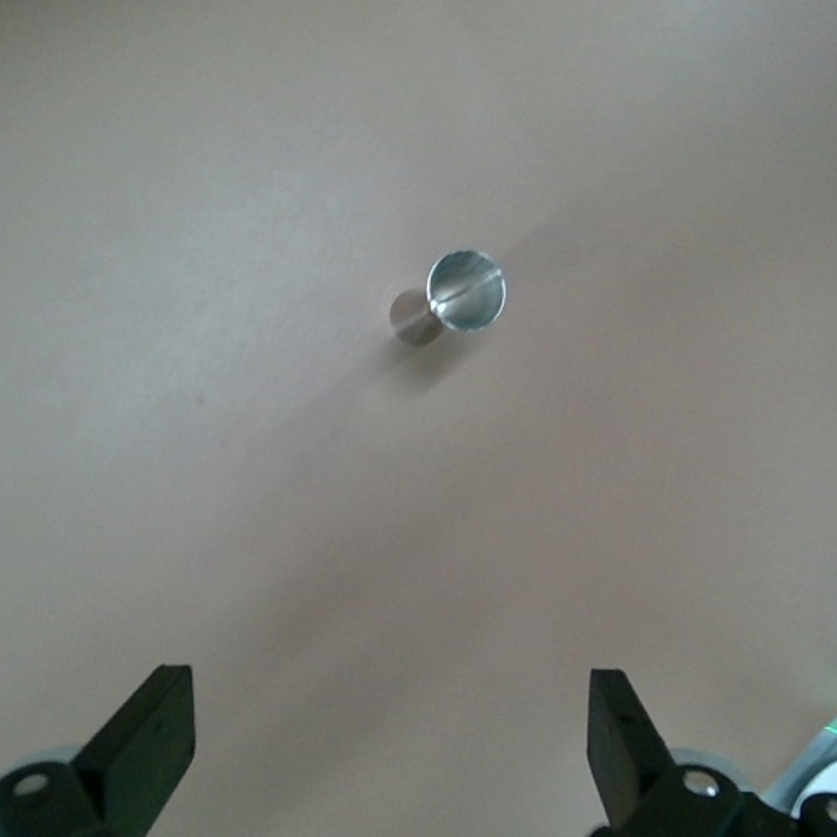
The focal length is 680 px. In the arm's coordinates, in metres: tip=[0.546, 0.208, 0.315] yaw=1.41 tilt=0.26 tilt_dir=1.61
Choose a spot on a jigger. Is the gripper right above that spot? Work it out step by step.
Jigger: at (455, 297)
Going straight down, the gripper lands at: (305, 499)
Error right in the image ≈ 0.083 m
Error up in the image ≈ 0.128 m
Image right, in the arm's axes = (cos(yaw), sin(yaw)) = (cos(1.41), sin(1.41)) = (0.160, 0.987)
Image up, in the arm's axes = (-sin(yaw), cos(yaw)) = (-0.987, 0.160)
Move = error right × image right + error up × image up = 0.083 × (0.160, 0.987) + 0.128 × (-0.987, 0.160) = (-0.113, 0.102) m
Goal = tip + move = (0.546, 0.208) + (-0.113, 0.102) = (0.433, 0.310) m
Distance to move = √((-0.113)² + 0.102²) = 0.152 m
Lined up (within 0.02 m)? 0.152 ≥ 0.02, so no
